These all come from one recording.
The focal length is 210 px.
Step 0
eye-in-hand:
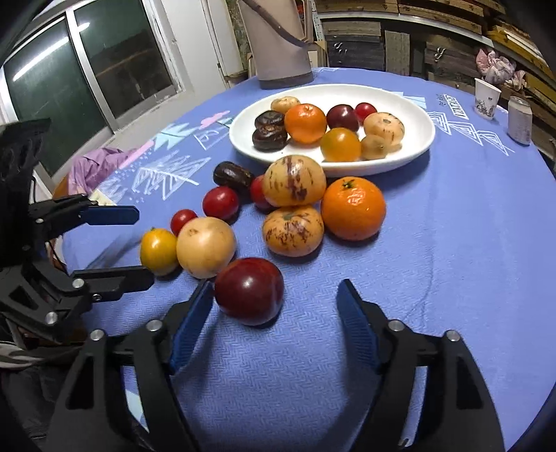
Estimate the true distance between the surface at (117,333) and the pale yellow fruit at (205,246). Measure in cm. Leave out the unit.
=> 11.9
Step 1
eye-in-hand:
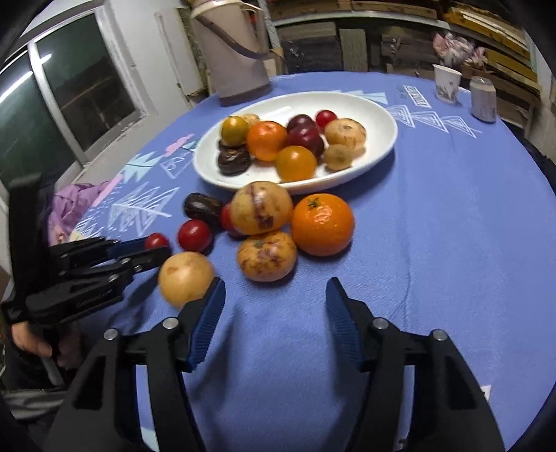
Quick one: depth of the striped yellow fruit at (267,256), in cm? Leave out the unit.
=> 13.2
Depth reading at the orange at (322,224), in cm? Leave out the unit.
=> 13.3
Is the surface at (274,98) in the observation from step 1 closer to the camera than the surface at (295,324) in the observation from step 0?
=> No.
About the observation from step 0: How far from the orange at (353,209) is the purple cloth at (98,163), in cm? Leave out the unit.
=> 100.1
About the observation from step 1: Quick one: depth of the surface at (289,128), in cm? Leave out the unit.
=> 22.6
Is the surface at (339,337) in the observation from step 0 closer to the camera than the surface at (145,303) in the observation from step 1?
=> Yes.
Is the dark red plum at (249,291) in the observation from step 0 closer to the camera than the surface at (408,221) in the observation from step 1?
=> Yes.
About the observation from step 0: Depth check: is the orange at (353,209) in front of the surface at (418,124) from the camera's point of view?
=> Yes.
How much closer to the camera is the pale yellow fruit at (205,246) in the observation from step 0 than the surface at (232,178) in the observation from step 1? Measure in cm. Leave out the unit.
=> 10.1
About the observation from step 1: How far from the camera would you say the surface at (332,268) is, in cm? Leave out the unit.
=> 14.8
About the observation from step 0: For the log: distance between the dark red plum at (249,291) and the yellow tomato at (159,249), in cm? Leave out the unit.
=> 8.4
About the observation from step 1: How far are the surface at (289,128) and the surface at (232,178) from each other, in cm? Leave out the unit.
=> 8.8
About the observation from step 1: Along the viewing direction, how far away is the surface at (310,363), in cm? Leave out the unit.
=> 10.8
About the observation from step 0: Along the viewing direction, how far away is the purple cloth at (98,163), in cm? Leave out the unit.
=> 65.1
